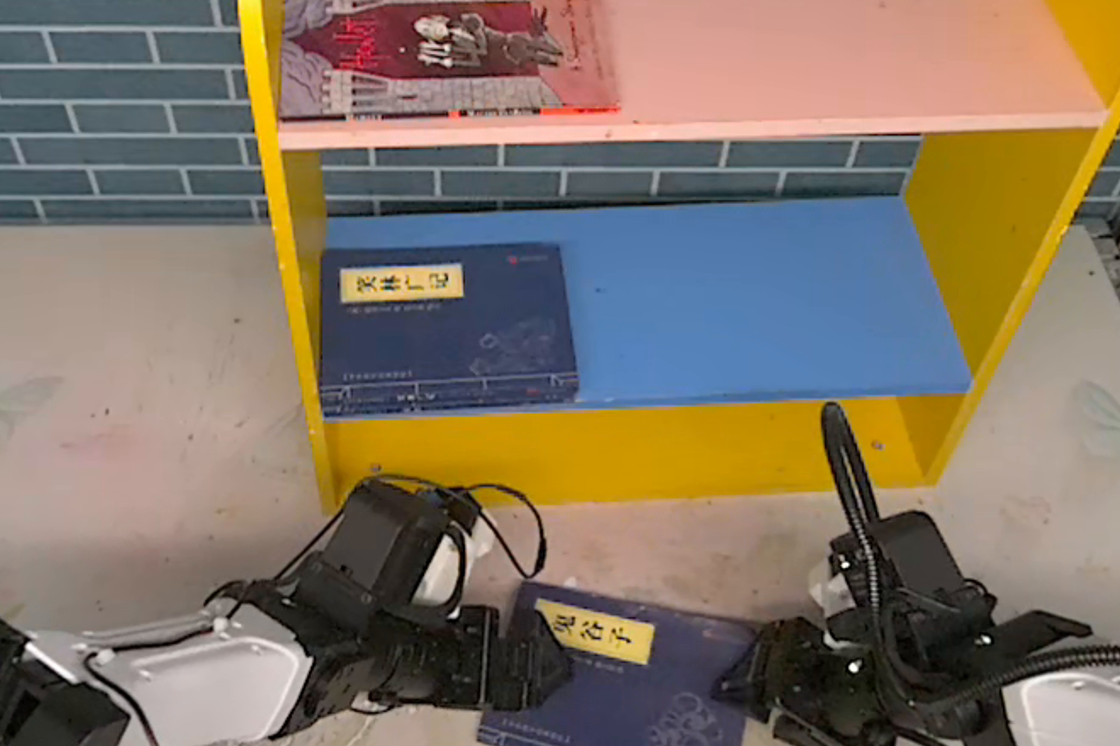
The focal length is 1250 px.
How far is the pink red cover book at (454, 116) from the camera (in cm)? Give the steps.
Physical size ≈ 19.5 cm
Edges: (287, 121), (621, 112)
Size in the image = √((621 − 287)² + (121 − 112)²) = 334 px
Distance from the camera = focal length × physical size / size in the image = 1250 × 19.5 / 334 = 73.0 cm
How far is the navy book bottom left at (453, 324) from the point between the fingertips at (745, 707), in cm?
35.3
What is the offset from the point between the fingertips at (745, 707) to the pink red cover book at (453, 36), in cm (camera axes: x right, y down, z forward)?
-20.7, -45.3, -13.8
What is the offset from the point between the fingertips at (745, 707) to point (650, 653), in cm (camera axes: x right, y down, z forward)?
-6.5, -3.3, 2.7
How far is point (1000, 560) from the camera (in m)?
1.007
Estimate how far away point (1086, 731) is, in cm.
60.1
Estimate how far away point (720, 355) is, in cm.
94.9
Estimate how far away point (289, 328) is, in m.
0.848
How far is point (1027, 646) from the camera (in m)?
0.660
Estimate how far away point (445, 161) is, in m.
1.249
